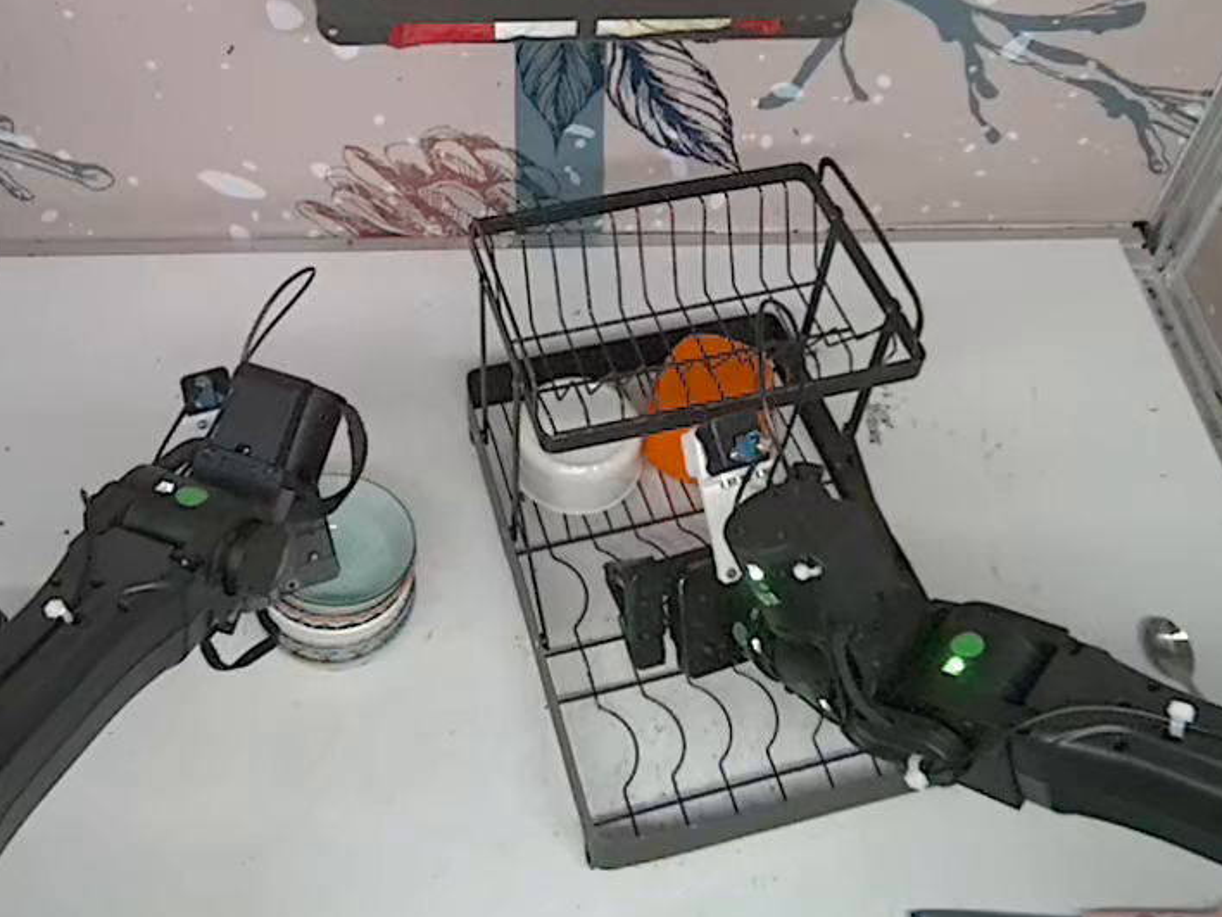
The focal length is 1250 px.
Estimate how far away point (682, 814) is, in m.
0.854
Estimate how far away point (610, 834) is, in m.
0.859
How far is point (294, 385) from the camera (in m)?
0.674
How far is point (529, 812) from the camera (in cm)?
88.0
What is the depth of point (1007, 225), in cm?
128.0
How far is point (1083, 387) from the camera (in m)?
1.120
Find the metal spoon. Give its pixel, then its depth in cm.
(1169, 645), 94.1 cm
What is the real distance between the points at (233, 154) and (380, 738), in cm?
57.6
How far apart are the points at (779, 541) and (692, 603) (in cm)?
12.1
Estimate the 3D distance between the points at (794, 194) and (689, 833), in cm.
45.5
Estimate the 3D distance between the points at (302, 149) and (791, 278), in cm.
50.8
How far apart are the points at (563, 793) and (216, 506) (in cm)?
38.9
